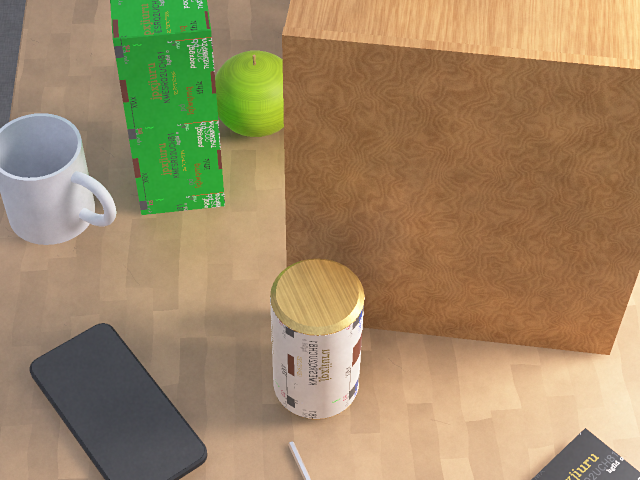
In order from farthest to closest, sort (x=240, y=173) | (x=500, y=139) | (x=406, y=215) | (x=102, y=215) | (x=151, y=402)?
(x=240, y=173) → (x=102, y=215) → (x=151, y=402) → (x=406, y=215) → (x=500, y=139)

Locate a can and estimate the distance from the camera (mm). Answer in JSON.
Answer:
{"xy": [316, 337], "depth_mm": 842}

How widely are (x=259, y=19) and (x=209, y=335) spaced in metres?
0.38

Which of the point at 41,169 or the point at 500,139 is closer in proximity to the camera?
the point at 500,139

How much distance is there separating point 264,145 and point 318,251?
22.0 cm

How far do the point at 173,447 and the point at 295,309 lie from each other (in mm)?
152

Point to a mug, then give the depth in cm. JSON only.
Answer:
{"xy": [56, 194], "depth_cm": 99.2}

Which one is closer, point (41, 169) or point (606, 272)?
point (606, 272)

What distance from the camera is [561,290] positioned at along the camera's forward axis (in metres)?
0.92

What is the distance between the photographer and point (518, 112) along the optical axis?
2.551 feet

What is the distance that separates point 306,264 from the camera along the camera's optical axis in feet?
2.86

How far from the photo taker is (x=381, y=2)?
0.77 metres

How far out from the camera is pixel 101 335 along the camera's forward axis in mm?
969

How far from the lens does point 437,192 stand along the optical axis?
33.35 inches

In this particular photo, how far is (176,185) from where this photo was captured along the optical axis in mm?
1033

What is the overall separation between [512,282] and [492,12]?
23.1 centimetres

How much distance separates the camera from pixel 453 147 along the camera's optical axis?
81.0cm

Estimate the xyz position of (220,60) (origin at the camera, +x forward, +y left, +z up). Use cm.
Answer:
(117.7, 9.5, 17.2)

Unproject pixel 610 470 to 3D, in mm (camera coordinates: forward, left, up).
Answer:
(889, -210, -167)
